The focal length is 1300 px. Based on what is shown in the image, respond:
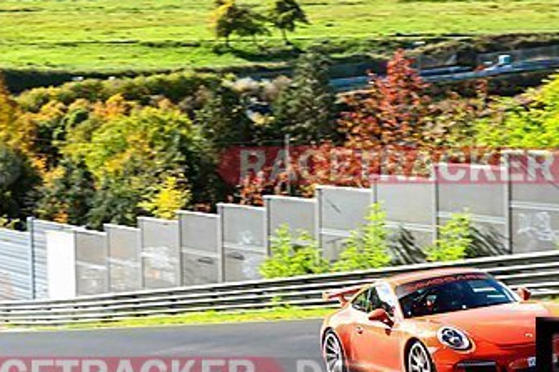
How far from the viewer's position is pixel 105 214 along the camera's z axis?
49.0m

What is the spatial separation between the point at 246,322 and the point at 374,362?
10.7 metres

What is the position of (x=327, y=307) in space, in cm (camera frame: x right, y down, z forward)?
(97, 248, 2674)

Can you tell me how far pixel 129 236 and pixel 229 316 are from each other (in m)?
7.51

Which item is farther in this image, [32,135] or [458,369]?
[32,135]

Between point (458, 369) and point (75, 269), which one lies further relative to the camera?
point (75, 269)

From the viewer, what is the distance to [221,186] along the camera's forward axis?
51.0 meters

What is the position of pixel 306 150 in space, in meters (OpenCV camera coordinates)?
(1.11, -1.49, 56.20)

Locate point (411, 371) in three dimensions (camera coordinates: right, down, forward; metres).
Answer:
(1.40, 1.98, 14.16)

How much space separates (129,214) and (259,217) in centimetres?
1823

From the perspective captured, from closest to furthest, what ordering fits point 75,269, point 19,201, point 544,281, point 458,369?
1. point 458,369
2. point 544,281
3. point 75,269
4. point 19,201

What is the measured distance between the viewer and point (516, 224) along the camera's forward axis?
81.0 feet

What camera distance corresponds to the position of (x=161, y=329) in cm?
2732

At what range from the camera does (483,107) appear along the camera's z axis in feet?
205

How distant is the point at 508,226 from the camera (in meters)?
24.8

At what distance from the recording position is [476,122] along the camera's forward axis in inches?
2164

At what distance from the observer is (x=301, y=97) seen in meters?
61.9

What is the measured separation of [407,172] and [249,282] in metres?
14.3

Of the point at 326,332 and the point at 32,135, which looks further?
the point at 32,135

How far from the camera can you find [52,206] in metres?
53.2

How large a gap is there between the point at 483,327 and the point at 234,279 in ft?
61.4

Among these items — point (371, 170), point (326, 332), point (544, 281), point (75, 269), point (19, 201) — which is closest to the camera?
point (326, 332)

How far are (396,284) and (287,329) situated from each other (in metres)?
8.50
